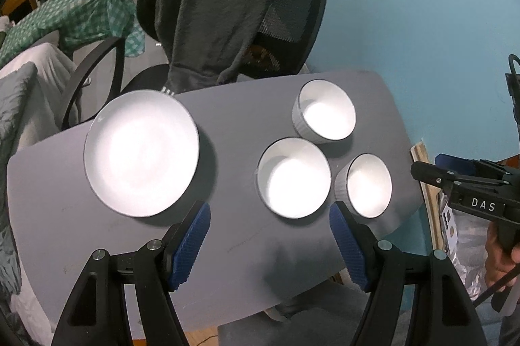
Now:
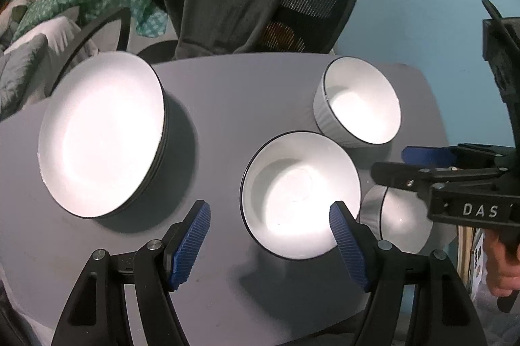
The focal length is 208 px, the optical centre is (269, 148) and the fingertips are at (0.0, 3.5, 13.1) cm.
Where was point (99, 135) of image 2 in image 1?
[139, 154]
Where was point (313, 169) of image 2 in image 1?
[297, 162]
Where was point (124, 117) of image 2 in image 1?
[158, 139]
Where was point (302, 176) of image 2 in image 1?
[290, 167]
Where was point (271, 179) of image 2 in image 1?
[270, 172]
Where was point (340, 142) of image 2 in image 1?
[313, 141]
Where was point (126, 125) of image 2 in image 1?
[161, 145]
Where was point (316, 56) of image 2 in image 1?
[291, 78]
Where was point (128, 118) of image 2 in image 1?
[162, 139]
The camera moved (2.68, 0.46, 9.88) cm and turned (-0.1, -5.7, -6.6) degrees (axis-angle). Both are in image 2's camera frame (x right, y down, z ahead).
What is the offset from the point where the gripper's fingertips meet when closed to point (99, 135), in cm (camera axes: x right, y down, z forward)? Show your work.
Same point in image 1: (139, 154)
Lens distortion: too large to triangulate
Estimated depth ~ 17.6 cm
Right of the camera ~ -19.1 cm
Down from the camera ~ -1.4 cm
Offset = (right, down, depth) - fingertips = (-19.1, -1.4, 17.6) - (0.0, 3.5, 13.1) = (-19.1, -4.9, 4.5) cm
Between the fingers? no
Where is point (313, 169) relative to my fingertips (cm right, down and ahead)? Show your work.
Same point in image 1: (297, 162)
Lens distortion: small
With the camera's turn undone = (297, 162) rotated by (0.1, 5.7, 6.6) degrees = (317, 166)
Parallax in x = 317 - 313 = 4 px, too small to triangulate
Estimated depth ~ 20.7 cm
Right of the camera ~ 4.5 cm
Down from the camera ~ 2.2 cm
Offset = (right, down, depth) - fingertips = (4.5, 2.2, 20.7) - (0.0, 3.5, 13.1) = (4.5, -1.3, 7.6) cm
Between the fingers? no
